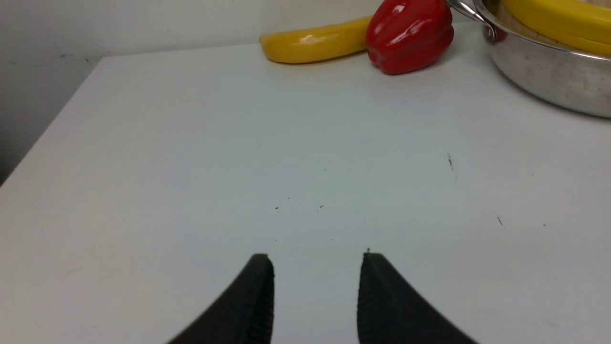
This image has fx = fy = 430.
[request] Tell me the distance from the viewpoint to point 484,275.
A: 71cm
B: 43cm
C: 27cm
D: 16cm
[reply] C
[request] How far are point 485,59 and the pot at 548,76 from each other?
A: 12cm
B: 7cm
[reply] A
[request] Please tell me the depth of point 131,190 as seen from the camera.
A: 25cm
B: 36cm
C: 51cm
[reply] B
